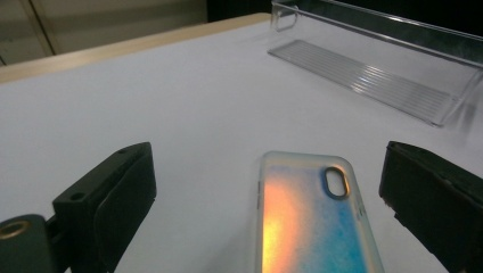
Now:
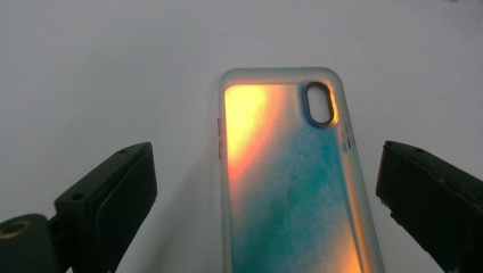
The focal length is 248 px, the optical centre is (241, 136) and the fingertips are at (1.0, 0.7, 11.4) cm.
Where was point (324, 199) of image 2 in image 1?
[341, 253]
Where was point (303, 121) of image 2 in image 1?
[323, 193]
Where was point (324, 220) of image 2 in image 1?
[342, 270]
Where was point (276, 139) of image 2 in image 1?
[301, 203]
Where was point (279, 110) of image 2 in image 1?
[305, 183]
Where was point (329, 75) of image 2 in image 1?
[343, 162]
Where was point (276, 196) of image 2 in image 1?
[300, 244]
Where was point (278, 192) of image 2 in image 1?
[302, 241]
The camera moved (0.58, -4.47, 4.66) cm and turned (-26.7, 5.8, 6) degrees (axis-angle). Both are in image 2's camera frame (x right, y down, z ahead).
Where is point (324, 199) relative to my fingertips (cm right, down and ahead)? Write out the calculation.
Same point in image 1: (341, 253)
Lens distortion: small
With the camera's turn undone = (341, 253) rotated by (26.7, -5.8, -6) degrees = (310, 120)
Shift in y = 120 - 199 = -79 px
Pixels from centre = 120 - 136 = -16 px
Depth = (focal length * move down - pixels from centre * move ahead) / shift = (248 * (-4.47) - (-16) * 4.66) / (-79) = (-1108.56 - (-74.56)) / (-79) = -1034 / (-79) = 13.1 cm
Right of the camera = (x - centre x) * depth / focal length = (324 - 241) * 13.1 / 248 = 4.4 cm
Down from the camera = (y - centre y) * depth / focal length = (199 - 136) * 13.1 / 248 = 3.3 cm
Offset = (right, down, depth) - fingertips = (4.4, 3.3, 13.1) - (1.0, 0.7, 11.4) = (3.4, 2.6, 1.7) cm
Between the fingers? no
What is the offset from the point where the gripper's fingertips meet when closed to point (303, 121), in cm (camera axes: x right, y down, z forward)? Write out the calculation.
Same point in image 1: (323, 193)
Lens distortion: small
With the camera's turn undone = (323, 193) rotated by (26.7, -5.8, -6) degrees = (296, 68)
Shift in y = 68 - 121 = -53 px
Pixels from centre = 68 - 136 = -68 px
Depth = (focal length * move down - pixels from centre * move ahead) / shift = (248 * (-4.47) - (-68) * 4.66) / (-53) = (-1108.56 - (-316.88)) / (-53) = -791.68 / (-53) = 14.9 cm
Right of the camera = (x - centre x) * depth / focal length = (303 - 241) * 14.9 / 248 = 3.7 cm
Down from the camera = (y - centre y) * depth / focal length = (121 - 136) * 14.9 / 248 = -0.9 cm
Offset = (right, down, depth) - fingertips = (3.7, -0.9, 14.9) - (1.0, 0.7, 11.4) = (2.7, -1.6, 3.5) cm
Between the fingers? no
